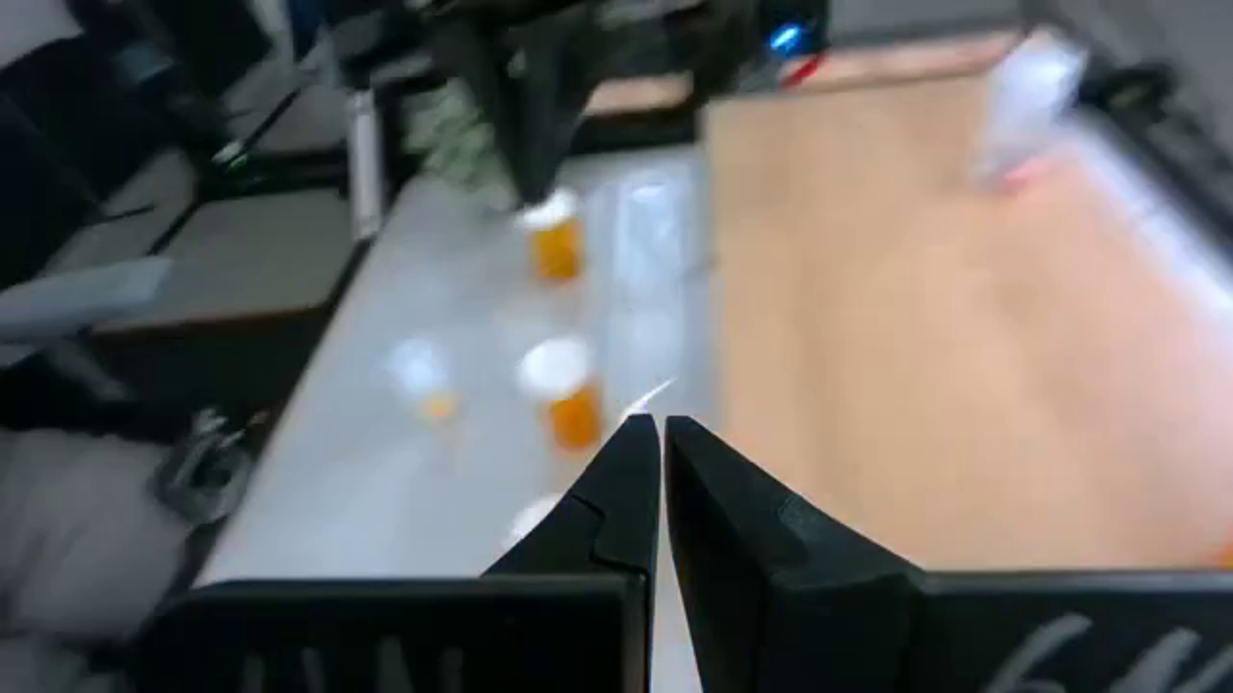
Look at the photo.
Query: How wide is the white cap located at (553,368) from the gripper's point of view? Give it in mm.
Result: 48 mm
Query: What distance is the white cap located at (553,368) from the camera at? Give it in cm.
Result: 39.7 cm
